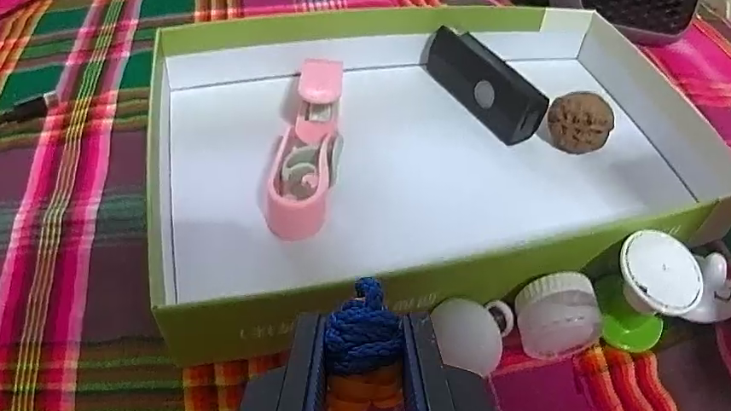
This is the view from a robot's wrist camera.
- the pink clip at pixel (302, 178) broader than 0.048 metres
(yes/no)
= no
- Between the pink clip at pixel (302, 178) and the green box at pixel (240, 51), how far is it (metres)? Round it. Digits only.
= 0.09
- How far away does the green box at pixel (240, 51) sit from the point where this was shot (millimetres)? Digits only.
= 236
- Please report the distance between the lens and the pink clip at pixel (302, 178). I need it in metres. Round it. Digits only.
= 0.19
